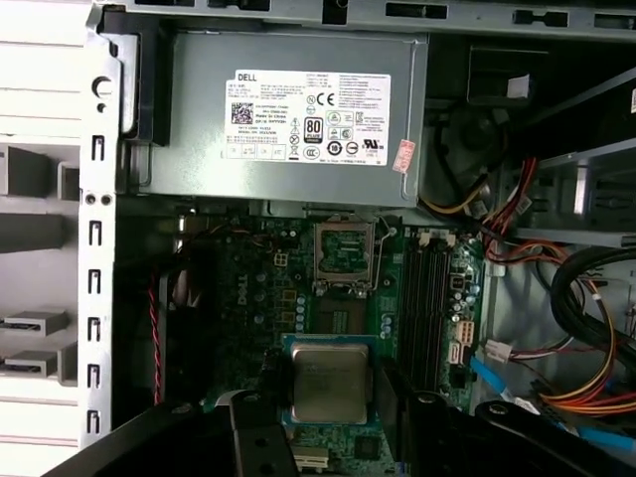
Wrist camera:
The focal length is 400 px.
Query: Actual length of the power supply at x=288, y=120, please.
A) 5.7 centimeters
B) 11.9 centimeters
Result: B
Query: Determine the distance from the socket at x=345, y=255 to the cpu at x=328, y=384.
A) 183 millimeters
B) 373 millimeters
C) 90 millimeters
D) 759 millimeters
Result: A
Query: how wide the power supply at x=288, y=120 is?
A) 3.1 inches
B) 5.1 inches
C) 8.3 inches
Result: A
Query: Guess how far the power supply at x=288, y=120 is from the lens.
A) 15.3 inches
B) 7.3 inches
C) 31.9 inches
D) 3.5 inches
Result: B
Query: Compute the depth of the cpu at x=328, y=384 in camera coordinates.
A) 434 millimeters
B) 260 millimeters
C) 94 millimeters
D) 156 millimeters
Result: D
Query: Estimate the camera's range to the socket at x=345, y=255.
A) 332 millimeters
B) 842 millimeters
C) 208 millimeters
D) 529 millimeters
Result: A
